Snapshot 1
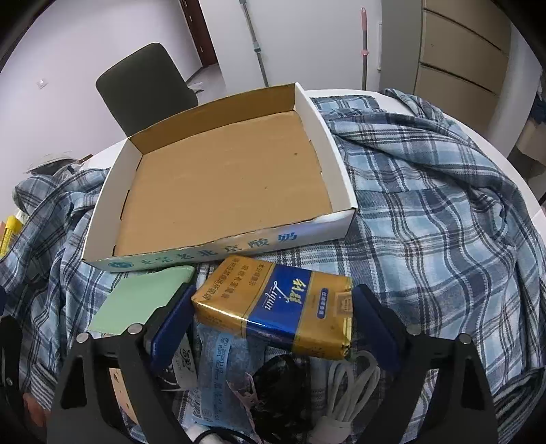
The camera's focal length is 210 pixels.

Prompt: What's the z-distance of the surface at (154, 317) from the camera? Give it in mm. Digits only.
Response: 77

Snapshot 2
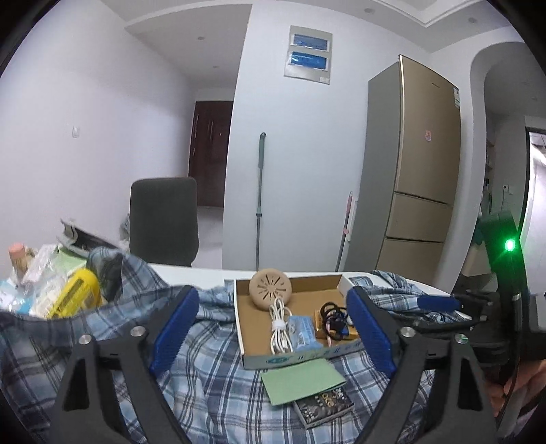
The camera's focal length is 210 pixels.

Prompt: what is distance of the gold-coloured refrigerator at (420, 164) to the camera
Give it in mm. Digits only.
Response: 884

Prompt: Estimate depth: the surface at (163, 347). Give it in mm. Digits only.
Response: 69

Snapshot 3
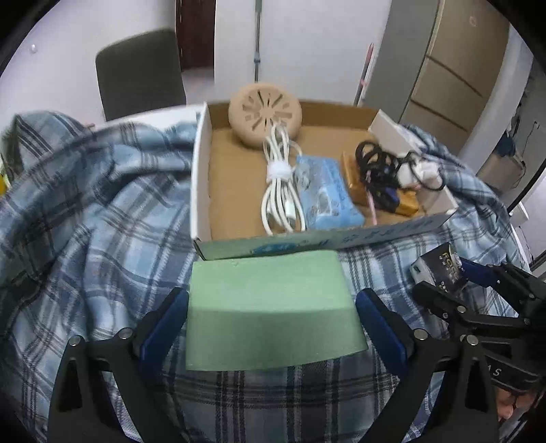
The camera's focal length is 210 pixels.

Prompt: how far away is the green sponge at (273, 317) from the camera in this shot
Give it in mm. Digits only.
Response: 105

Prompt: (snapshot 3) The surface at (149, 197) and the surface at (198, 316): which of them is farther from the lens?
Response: surface at (149, 197)

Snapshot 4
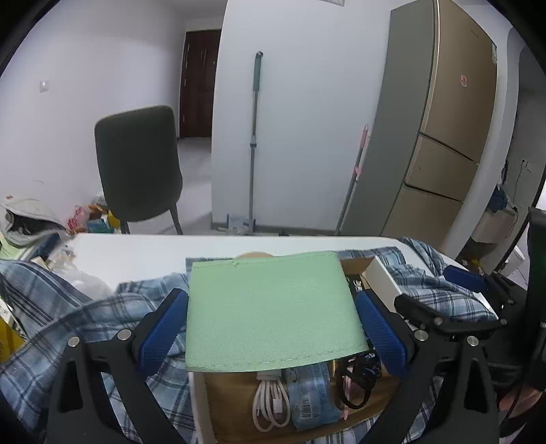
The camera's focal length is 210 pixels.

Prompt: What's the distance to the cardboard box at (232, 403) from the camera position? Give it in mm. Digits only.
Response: 144

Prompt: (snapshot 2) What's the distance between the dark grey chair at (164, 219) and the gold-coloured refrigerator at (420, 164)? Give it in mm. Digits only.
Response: 1372

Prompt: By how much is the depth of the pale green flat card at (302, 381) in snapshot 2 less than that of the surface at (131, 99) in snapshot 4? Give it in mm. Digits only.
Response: 1449

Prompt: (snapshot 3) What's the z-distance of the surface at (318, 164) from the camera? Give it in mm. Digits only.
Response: 167

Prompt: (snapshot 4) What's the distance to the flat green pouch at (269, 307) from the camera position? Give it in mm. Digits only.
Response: 109

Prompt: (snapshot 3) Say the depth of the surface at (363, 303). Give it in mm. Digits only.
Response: 101

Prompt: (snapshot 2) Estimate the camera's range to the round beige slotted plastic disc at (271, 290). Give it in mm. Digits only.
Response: 386

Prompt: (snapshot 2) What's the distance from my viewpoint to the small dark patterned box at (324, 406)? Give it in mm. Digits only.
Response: 172

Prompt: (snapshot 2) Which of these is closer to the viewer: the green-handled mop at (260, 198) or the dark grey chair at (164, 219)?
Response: dark grey chair

